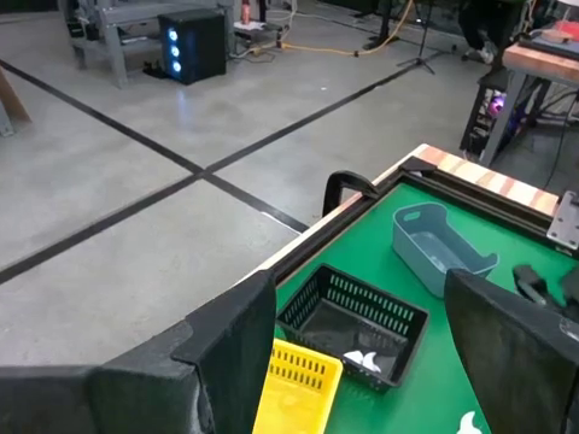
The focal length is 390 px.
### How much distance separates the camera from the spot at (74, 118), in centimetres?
about 265.7 centimetres

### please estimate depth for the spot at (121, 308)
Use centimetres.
about 149.5 centimetres

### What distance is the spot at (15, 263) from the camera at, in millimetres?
about 1645 millimetres

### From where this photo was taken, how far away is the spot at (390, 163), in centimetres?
about 246.4 centimetres

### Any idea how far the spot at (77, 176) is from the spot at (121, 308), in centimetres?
about 98.0 centimetres

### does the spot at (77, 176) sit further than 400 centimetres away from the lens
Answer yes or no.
no

